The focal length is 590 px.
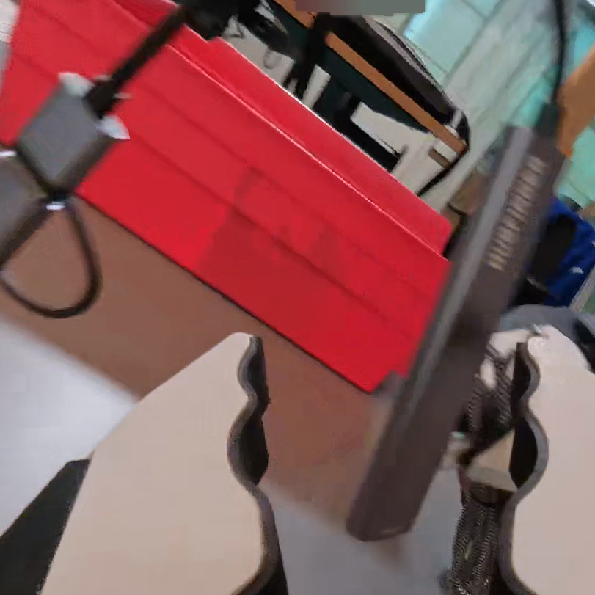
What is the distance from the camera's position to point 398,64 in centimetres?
163.7

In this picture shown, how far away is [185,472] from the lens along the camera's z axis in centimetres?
9.0

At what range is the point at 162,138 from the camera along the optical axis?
35.7cm

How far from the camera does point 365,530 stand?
0.140 m

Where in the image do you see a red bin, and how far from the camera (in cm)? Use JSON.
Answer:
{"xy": [228, 176], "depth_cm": 35.6}

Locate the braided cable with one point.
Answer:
[476,542]

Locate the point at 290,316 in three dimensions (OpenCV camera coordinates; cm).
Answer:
(-0.1, 1.5, 37.7)

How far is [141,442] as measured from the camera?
9.8cm

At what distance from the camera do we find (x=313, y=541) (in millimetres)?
235

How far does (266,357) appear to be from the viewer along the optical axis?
1.144 ft

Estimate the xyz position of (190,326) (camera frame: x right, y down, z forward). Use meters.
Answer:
(-0.054, 0.019, 0.332)

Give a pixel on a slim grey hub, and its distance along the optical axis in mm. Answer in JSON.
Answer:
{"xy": [457, 329], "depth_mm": 137}

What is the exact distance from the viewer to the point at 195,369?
117mm
